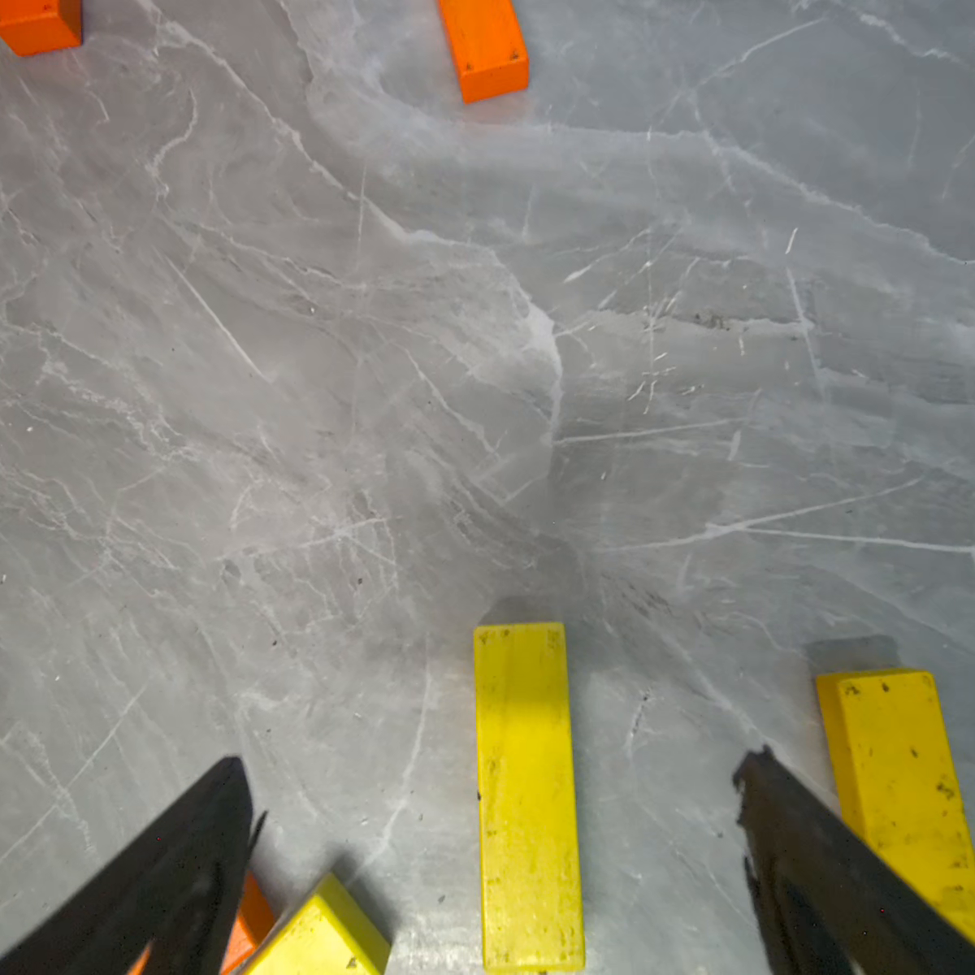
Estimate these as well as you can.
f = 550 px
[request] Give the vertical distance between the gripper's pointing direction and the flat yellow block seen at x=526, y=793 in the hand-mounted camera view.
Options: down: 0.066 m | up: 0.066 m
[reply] down: 0.066 m
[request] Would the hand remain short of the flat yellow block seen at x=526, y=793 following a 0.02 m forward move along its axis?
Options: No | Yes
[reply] Yes
